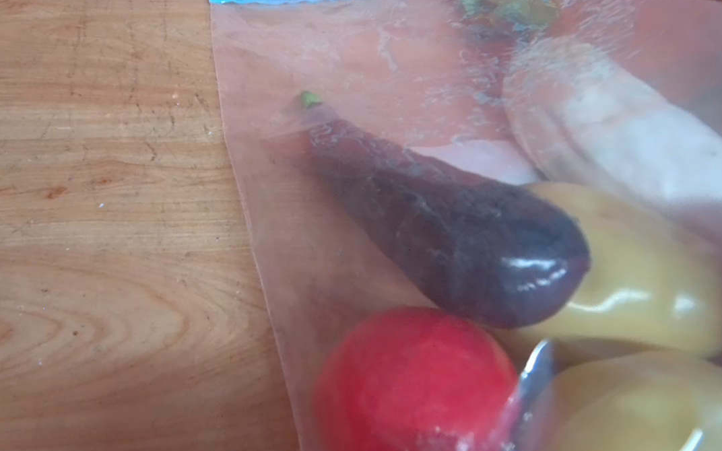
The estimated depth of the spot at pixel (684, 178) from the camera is 0.21 metres.
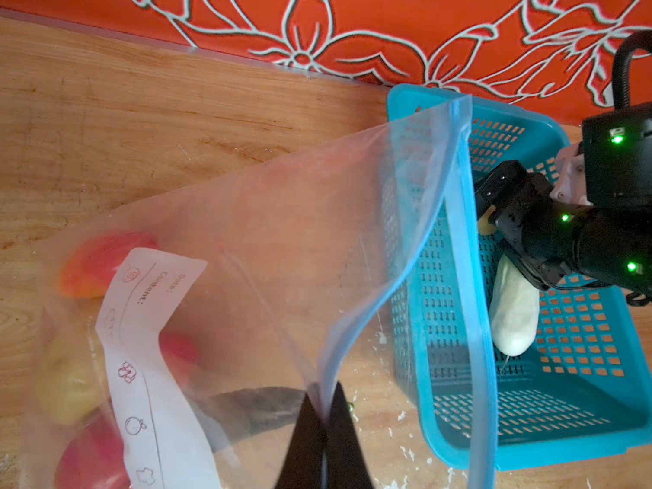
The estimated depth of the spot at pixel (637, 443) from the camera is 0.28 metres.
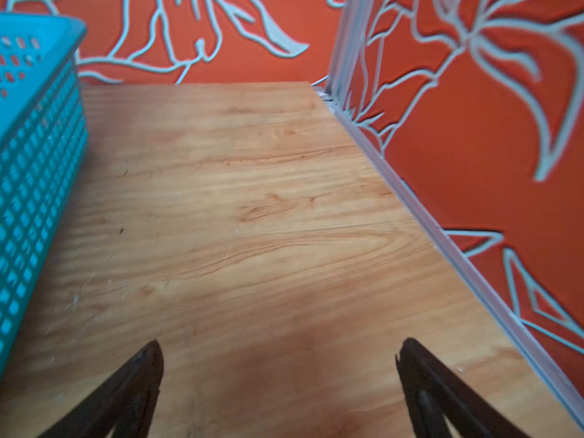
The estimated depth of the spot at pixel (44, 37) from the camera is 0.22 metres.
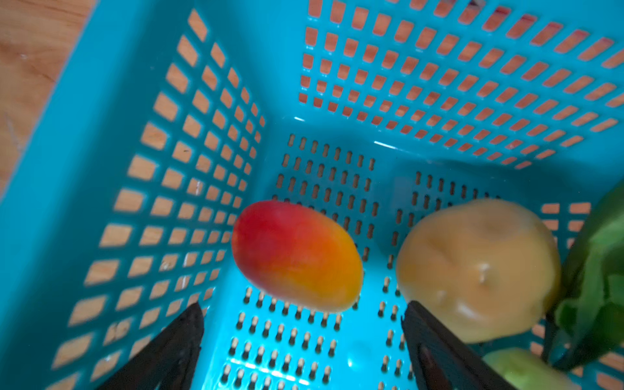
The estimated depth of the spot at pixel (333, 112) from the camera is 0.15 metres.
